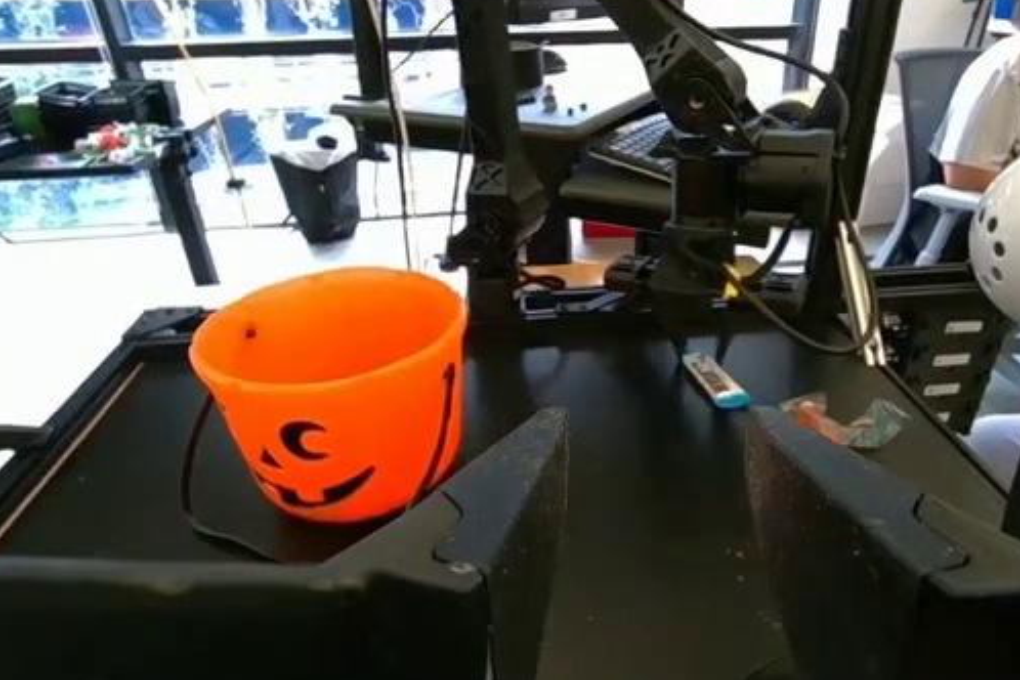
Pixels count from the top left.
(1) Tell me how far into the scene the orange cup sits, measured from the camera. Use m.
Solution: approx. 0.532 metres
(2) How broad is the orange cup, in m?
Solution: approx. 0.148 metres
